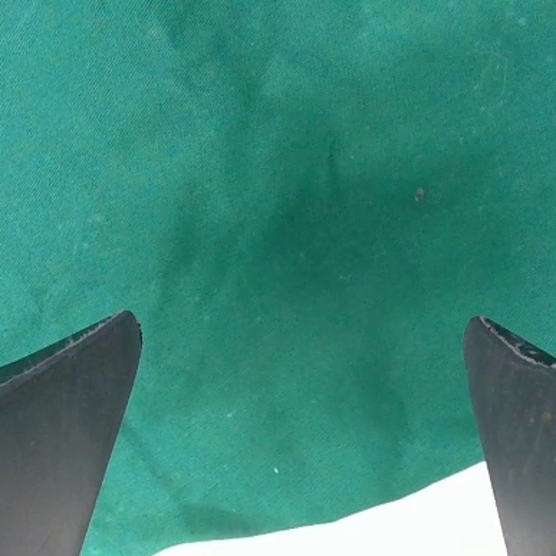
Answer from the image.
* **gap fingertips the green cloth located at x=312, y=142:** 0.073 m.
